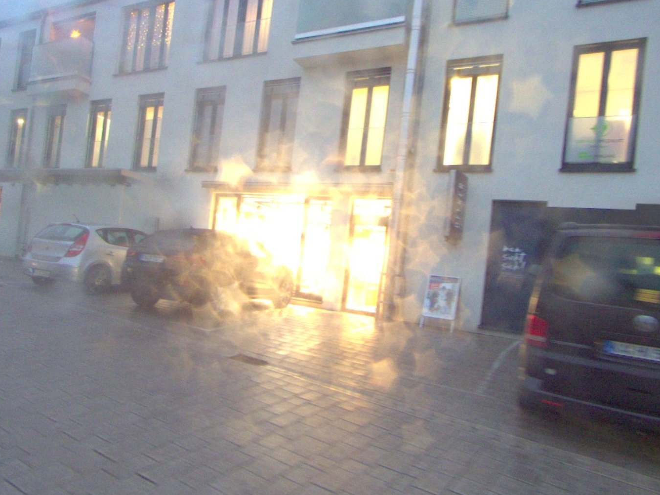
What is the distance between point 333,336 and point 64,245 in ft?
18.9

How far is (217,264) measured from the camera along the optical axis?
813 centimetres

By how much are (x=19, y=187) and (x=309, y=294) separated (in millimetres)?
13499

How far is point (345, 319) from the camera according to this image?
1000cm

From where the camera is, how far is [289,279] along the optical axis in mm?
11071

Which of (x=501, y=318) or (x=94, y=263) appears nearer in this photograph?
(x=94, y=263)

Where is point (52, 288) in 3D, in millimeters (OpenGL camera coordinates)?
(-5840, -832, -9694)

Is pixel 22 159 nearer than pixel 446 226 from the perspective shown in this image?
No

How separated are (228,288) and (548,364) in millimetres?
5608

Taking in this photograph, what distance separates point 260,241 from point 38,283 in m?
5.81

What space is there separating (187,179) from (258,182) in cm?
265

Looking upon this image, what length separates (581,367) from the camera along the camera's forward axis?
4.38 m

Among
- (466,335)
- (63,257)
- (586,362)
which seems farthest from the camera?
(466,335)

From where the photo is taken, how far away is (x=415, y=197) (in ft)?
37.0

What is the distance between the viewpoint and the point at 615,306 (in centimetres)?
433

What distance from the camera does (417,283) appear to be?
11.1m

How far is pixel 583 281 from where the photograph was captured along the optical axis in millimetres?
4477

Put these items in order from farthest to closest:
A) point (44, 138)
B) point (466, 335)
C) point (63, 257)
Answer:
1. point (44, 138)
2. point (466, 335)
3. point (63, 257)

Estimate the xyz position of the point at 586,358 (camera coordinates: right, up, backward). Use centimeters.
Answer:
(223, -94, -437)

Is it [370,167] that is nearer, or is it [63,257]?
[63,257]

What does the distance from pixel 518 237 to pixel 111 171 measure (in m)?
12.7

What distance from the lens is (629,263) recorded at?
4.33 meters

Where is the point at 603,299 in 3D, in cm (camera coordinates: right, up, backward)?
(237, -44, -440)
